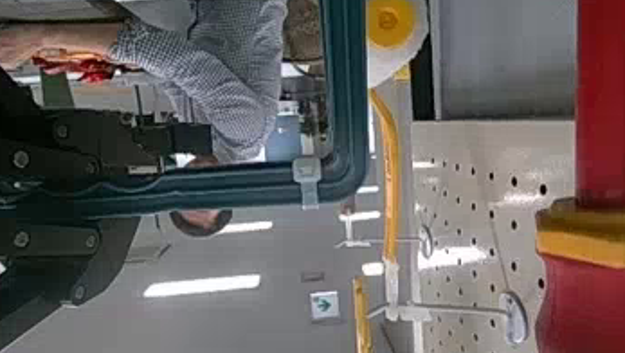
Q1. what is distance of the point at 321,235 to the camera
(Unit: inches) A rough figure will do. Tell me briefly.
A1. The depth of the point at 321,235 is 163 inches.

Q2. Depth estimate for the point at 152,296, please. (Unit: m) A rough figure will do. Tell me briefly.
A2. From the lens, the point at 152,296 is about 3.62 meters away.

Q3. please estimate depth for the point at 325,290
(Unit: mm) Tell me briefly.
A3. Along the camera's viewing axis, the point at 325,290 is 3493 millimeters out.

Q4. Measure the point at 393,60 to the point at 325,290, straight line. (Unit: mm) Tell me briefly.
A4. As the crow flies, the point at 393,60 to the point at 325,290 is 3470 millimeters.

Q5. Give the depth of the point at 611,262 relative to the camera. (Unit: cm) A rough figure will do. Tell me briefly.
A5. The depth of the point at 611,262 is 6 centimeters.

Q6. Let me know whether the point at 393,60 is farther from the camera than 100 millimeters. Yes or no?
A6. yes

